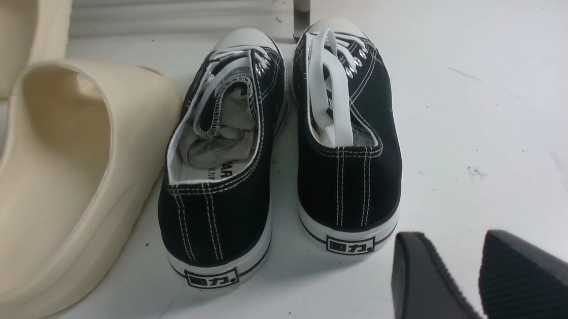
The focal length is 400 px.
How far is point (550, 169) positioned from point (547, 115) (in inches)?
2.77

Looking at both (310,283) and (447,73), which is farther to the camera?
(447,73)

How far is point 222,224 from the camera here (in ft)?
0.715

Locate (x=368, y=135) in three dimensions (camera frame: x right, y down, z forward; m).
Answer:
(0.051, -0.017, 0.249)

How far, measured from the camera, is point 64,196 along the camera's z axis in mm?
291

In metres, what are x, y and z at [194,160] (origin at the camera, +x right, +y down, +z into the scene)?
(-0.062, -0.002, 0.272)

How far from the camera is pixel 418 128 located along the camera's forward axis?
35.3 cm

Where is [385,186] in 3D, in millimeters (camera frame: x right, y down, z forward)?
(57, 13, 230)

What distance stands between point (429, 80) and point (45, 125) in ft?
1.131

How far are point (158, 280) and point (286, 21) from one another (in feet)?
1.130

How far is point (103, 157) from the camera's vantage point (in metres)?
0.319

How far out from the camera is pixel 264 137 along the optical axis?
0.253 meters

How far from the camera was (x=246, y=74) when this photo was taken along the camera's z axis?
0.278m

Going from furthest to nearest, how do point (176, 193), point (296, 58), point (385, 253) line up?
point (296, 58)
point (385, 253)
point (176, 193)

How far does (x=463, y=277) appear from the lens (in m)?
0.249

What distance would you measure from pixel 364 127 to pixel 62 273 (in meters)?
0.196

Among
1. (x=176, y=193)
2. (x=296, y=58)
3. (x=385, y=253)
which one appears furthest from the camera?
(x=296, y=58)

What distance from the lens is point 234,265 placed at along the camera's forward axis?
9.38 inches

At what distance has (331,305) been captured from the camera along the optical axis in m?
0.241

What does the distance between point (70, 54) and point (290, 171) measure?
31.3cm

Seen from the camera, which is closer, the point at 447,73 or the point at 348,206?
the point at 348,206

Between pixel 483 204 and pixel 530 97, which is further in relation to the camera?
pixel 530 97
